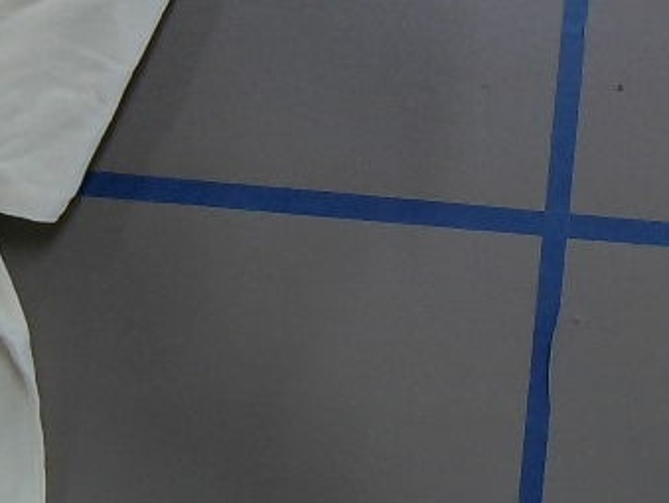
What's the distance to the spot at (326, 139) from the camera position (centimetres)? Roughly 36.4 centimetres.
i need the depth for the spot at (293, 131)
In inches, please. 14.3 inches.
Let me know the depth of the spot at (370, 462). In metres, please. Depth: 0.360 metres.
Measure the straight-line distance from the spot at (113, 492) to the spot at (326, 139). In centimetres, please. Around 16.1 centimetres.
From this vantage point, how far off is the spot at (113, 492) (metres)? Approximately 0.362 metres.
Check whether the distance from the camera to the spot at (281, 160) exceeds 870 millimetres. no
